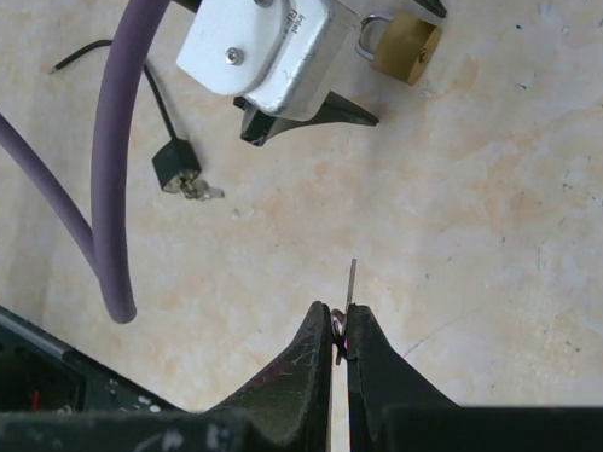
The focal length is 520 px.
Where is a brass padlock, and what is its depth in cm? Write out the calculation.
Position in the image: (400, 56)
Edges: (383, 72), (407, 14)
Apparent size = sqrt((407 - 383)**2 + (72 - 14)**2) = 63 px
Actual size ~ 3.7 cm
Depth = focal length * actual size / apparent size = 520 * 3.7 / 63 = 30.5 cm
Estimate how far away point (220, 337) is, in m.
0.40
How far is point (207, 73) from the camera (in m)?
0.17
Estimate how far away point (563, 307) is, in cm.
27.2
